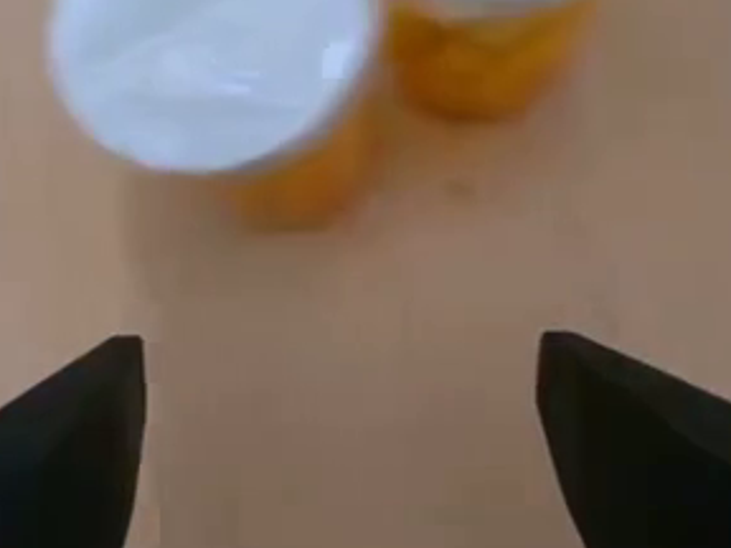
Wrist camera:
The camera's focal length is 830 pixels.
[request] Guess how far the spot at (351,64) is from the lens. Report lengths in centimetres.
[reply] 10.2 centimetres.
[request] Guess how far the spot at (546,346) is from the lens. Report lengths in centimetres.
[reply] 11.0 centimetres.
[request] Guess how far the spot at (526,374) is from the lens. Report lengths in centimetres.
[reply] 16.3 centimetres.
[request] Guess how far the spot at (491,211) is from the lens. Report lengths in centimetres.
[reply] 16.7 centimetres.
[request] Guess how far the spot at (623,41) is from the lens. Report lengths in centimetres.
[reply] 16.9 centimetres.
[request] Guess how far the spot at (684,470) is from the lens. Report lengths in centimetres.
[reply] 8.0 centimetres.
